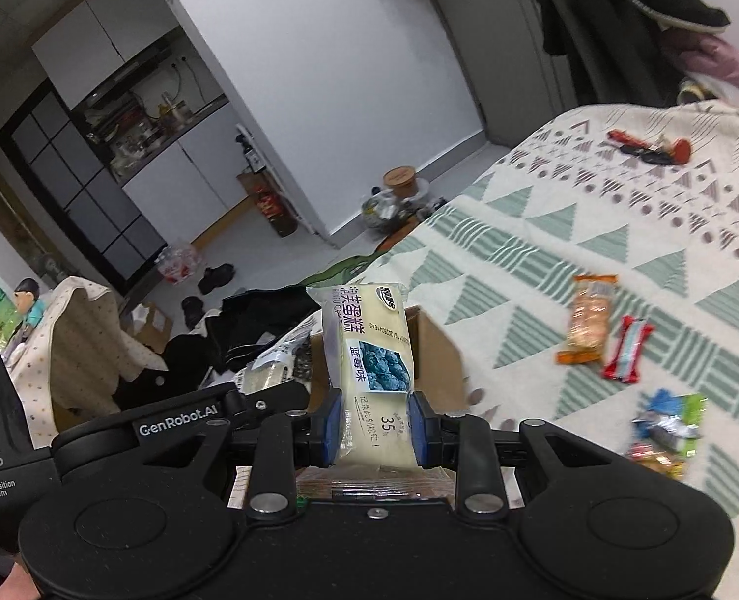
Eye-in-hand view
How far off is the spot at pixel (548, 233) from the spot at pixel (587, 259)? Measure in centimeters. 7 cm
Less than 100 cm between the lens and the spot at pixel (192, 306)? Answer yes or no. no
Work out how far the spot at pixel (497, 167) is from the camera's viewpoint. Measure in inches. 22 in
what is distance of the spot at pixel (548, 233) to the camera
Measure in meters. 0.41 m
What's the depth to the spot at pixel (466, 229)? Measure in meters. 0.49 m
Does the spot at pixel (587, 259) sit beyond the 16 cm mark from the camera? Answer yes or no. yes
